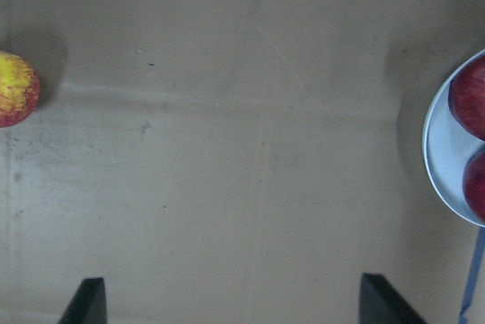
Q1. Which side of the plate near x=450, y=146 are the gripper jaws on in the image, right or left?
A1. left

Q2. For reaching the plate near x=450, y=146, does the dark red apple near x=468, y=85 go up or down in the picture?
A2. down

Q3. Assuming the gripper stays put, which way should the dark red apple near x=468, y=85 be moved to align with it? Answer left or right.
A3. left

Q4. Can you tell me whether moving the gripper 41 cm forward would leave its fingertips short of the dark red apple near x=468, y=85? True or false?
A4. false

